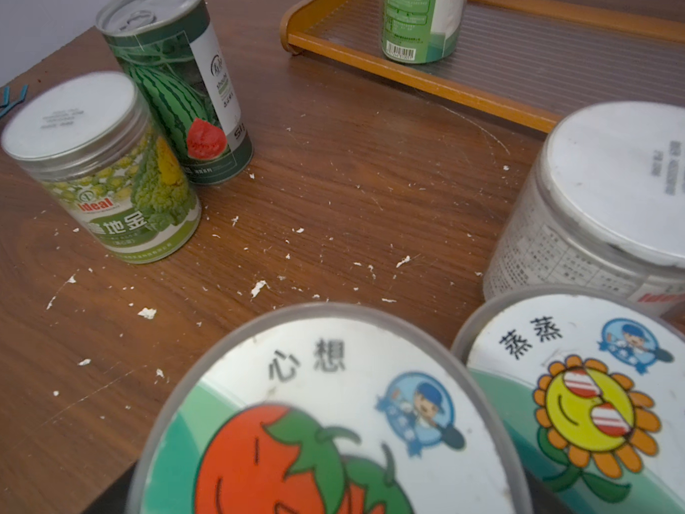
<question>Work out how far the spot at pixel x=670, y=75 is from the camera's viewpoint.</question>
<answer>0.310 m from the camera.</answer>
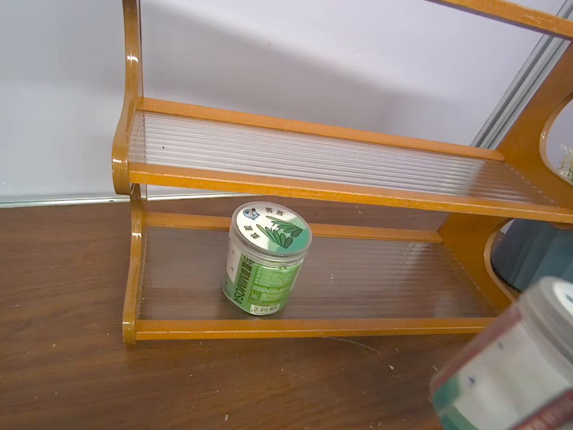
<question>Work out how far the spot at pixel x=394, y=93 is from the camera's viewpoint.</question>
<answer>0.612 m from the camera.</answer>
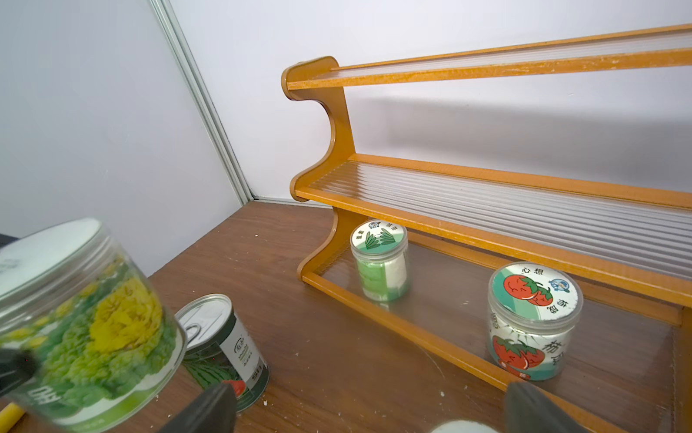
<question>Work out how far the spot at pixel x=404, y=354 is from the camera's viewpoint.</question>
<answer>0.378 m from the camera.</answer>
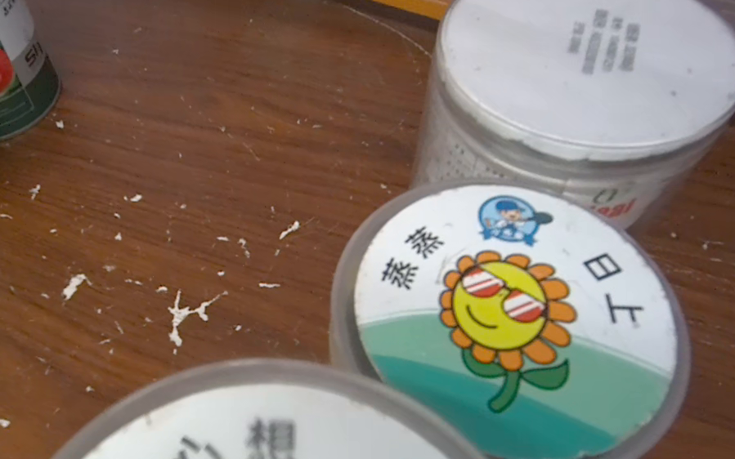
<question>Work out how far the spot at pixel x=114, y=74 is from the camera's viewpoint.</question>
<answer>0.340 m from the camera.</answer>
